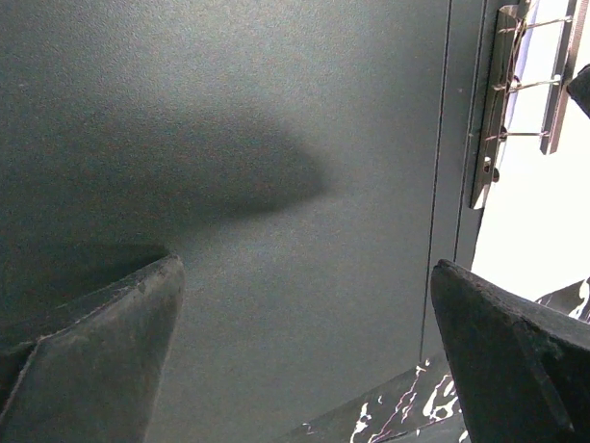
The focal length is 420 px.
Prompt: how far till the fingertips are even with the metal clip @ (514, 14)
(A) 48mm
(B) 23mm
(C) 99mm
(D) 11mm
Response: C

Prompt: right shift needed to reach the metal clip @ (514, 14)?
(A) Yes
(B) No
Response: A

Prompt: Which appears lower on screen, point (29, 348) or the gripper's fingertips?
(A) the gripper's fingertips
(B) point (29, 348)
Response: B

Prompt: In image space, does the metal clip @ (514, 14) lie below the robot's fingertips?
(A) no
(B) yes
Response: A

